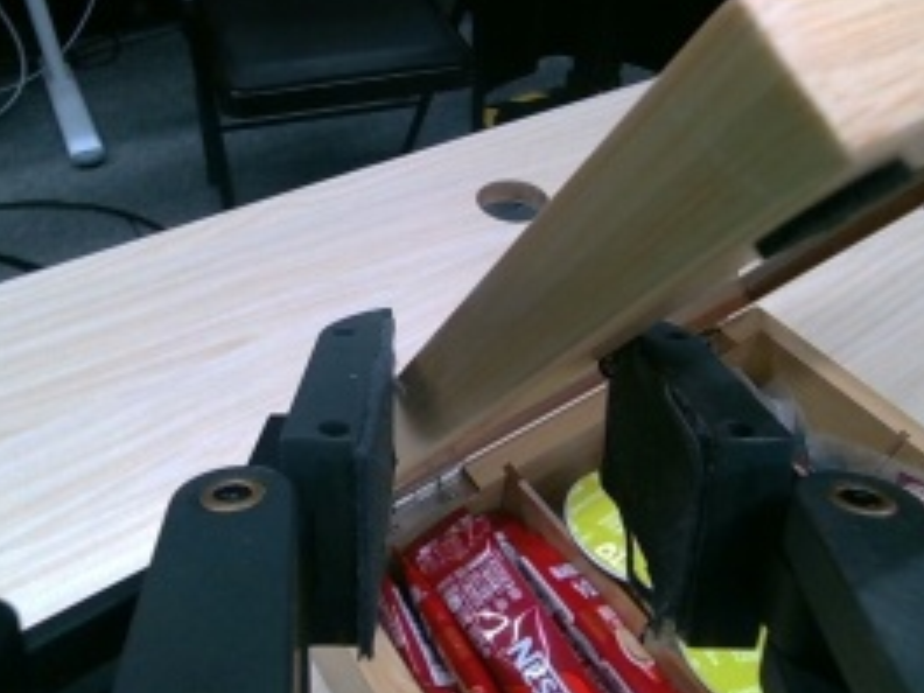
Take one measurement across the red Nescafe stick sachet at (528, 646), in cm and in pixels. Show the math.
Real span ≈ 2.2 cm
Edges: (493, 672), (556, 627)
Span in pixels = √((556 - 493)² + (672 - 627)²) = 77 px
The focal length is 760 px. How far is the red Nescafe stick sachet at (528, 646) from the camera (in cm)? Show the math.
Distance from the camera = focal length × real span / span in pixels = 760 × 2.2 / 77 = 21.7 cm
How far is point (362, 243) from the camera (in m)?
0.478
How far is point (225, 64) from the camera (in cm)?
110.7
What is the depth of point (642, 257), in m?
0.064
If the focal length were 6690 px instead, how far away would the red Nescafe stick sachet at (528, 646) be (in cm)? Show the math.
Distance from the camera = focal length × real span / span in pixels = 6690 × 2.2 / 77 = 191.1 cm
